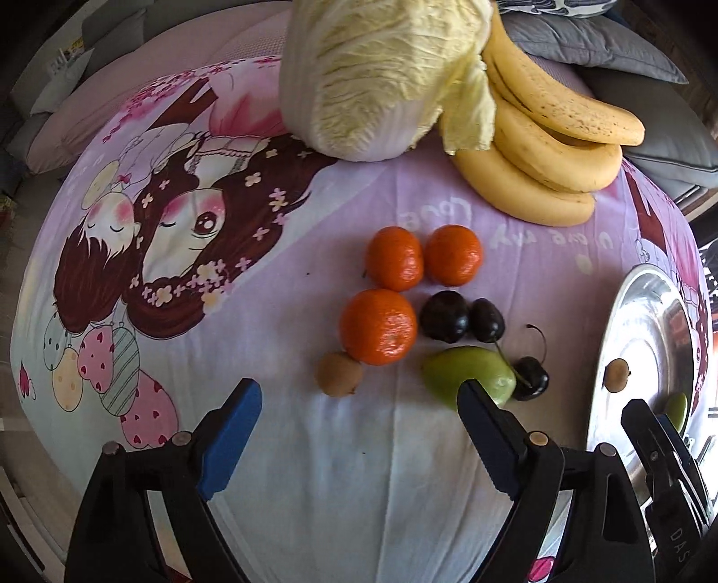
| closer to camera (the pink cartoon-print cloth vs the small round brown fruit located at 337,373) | small round brown fruit |
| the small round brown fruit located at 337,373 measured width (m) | 0.024 |
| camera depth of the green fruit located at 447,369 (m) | 0.137 |
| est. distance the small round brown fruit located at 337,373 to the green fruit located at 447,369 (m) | 0.058 |
